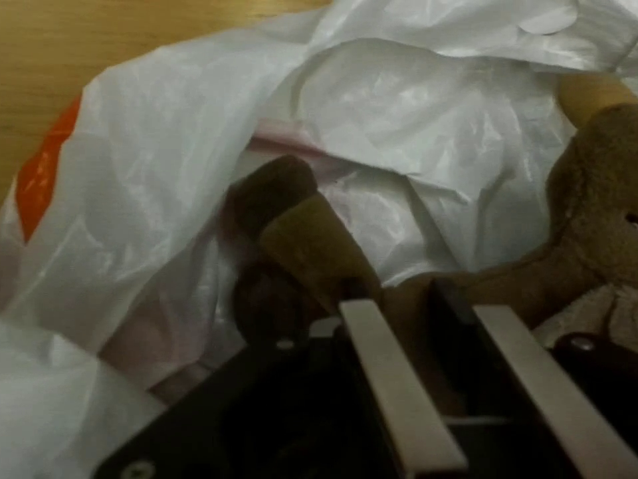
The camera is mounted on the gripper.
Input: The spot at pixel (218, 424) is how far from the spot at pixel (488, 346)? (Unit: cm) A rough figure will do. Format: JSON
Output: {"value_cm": 6}
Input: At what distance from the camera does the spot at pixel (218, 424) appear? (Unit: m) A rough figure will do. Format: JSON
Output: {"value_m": 0.10}
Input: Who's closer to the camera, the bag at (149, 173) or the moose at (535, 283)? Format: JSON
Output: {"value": "moose"}
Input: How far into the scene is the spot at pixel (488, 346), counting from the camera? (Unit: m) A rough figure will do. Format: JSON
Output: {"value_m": 0.11}
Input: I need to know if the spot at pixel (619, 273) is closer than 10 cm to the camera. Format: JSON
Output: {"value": false}
